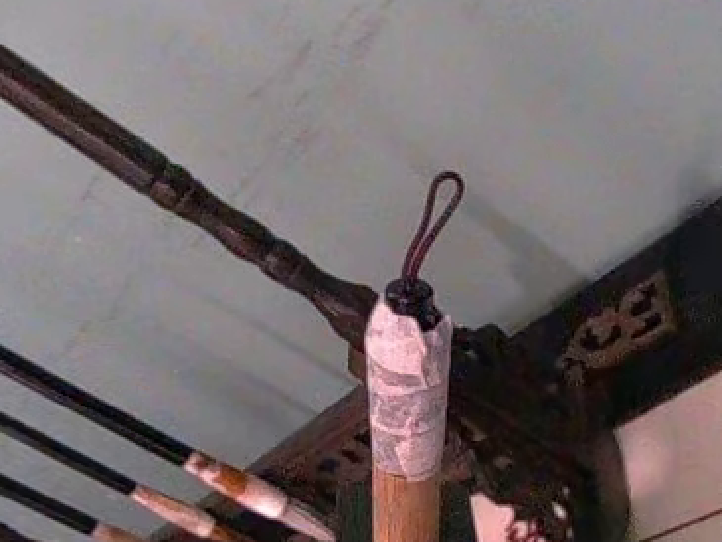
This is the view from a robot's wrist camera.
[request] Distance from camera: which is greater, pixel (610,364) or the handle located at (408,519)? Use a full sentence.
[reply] Of pixel (610,364) and the handle located at (408,519), the more distant from the viewpoint is pixel (610,364).
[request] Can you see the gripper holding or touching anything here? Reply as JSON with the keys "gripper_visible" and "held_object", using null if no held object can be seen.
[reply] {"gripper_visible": false, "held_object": null}
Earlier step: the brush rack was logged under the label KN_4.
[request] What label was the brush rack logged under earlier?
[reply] KN_4
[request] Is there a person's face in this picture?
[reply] No, there isn't.
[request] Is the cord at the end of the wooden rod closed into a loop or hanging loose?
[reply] The cord is closed into a loop.
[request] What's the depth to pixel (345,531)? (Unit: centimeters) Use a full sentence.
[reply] The distance from the camera to pixel (345,531) is 15.8 centimetres.
